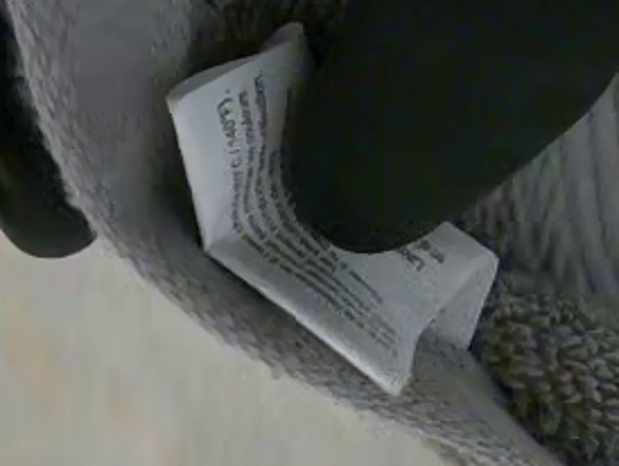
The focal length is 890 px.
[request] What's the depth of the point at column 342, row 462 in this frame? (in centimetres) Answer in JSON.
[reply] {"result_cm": 61.8}
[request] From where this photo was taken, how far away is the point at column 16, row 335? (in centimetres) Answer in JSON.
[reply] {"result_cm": 62.8}
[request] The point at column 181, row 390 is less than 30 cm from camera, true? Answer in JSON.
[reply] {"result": false}
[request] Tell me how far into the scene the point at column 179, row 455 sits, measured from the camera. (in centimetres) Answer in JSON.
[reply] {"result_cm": 61.1}
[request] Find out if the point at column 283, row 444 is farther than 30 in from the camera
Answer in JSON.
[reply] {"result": false}
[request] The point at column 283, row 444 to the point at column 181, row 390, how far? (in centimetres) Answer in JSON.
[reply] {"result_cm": 8.0}
